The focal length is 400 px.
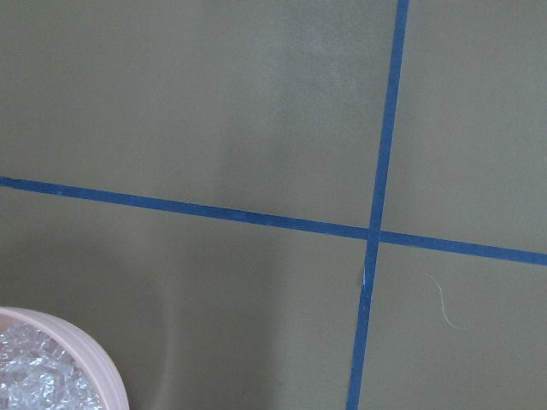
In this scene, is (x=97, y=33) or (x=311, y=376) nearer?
(x=311, y=376)

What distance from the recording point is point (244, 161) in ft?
1.194

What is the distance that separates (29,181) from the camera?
0.372 metres

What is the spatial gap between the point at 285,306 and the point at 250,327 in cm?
3.6

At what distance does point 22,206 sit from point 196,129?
0.178 m

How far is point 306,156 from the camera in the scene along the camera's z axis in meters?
0.361

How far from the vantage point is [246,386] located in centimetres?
34.4

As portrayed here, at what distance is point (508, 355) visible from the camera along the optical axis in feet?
1.099

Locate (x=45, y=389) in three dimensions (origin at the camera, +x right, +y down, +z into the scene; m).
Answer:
(-0.175, 0.143, 0.301)

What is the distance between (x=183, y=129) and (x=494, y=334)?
0.330 m

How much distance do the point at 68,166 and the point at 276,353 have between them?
0.844ft

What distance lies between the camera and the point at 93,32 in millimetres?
384

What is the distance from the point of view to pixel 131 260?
1.180 ft

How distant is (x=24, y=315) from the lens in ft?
0.854

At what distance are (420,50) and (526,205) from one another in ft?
0.550

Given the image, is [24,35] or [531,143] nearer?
[531,143]

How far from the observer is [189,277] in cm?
35.6

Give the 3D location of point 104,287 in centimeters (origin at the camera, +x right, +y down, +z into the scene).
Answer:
(-15.4, 7.6, 35.8)

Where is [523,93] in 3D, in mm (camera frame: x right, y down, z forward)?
(225, -100, 356)

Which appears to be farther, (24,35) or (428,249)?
(24,35)

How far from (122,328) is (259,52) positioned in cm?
28.3
